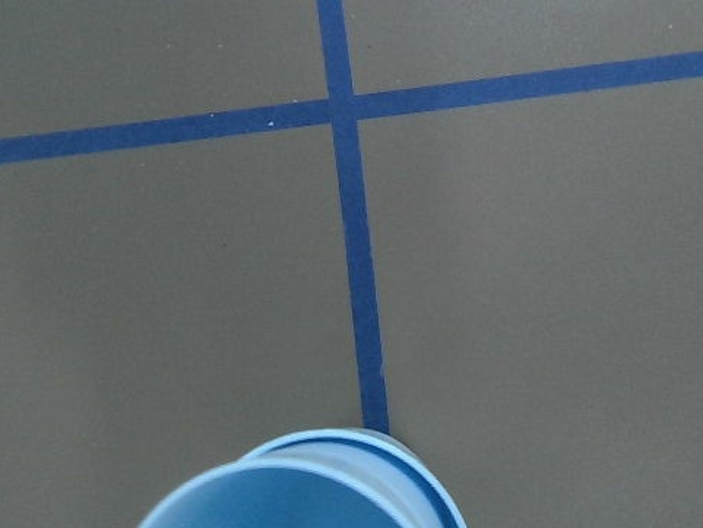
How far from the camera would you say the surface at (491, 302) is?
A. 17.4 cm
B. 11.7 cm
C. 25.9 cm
C
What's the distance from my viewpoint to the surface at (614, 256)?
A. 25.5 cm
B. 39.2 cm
A
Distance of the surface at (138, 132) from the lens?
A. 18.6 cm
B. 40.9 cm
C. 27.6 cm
C
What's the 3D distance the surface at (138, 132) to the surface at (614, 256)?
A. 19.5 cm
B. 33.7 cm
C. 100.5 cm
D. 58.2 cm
A
